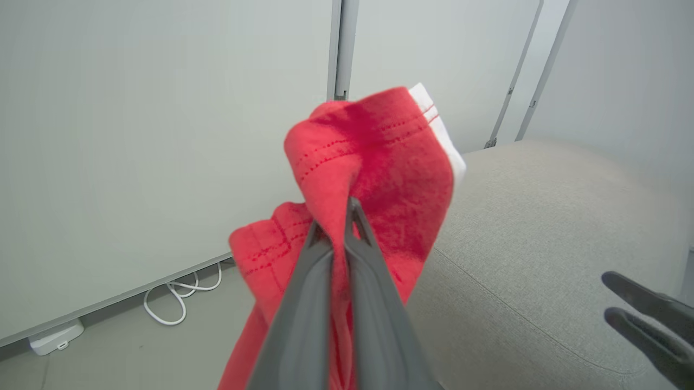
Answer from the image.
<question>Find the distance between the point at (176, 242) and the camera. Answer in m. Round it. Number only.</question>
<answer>0.65</answer>
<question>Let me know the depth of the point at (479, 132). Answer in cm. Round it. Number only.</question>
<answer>139</answer>
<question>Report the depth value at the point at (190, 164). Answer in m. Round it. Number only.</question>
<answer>0.59</answer>
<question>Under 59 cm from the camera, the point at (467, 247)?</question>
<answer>Yes.</answer>
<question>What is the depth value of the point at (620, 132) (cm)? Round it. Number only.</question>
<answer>106</answer>
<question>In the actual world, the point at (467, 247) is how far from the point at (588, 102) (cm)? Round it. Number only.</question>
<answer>122</answer>
